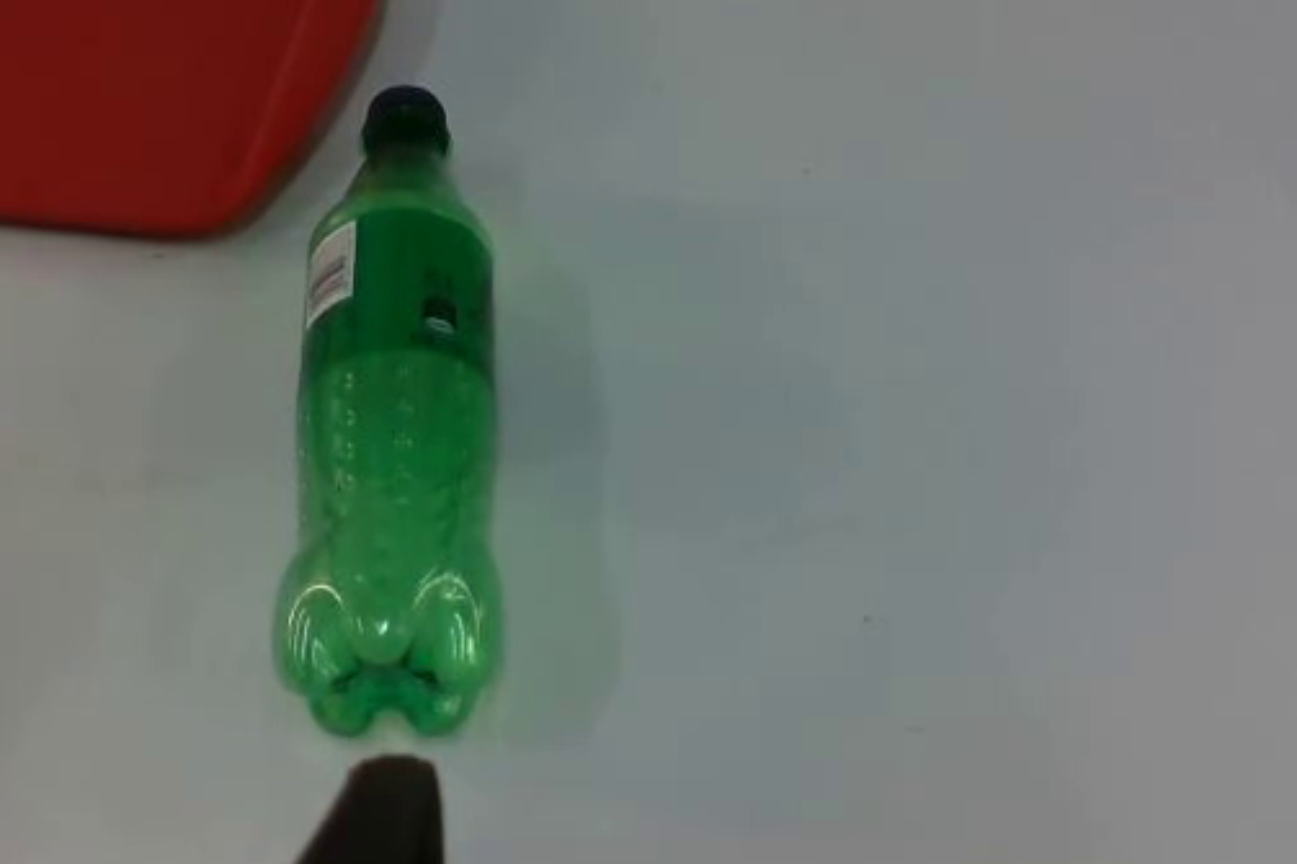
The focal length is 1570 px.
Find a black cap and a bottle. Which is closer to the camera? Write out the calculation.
Black cap: pixel (406, 117), depth ≈ 54.6 cm
Bottle: pixel (390, 599), depth ≈ 40.7 cm
Comparison: 40.7 < 54.6
Closer: bottle
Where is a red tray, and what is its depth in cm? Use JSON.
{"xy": [63, 24], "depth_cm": 64.5}
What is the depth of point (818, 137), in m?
0.601
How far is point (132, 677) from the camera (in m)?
0.453
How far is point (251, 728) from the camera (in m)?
0.442
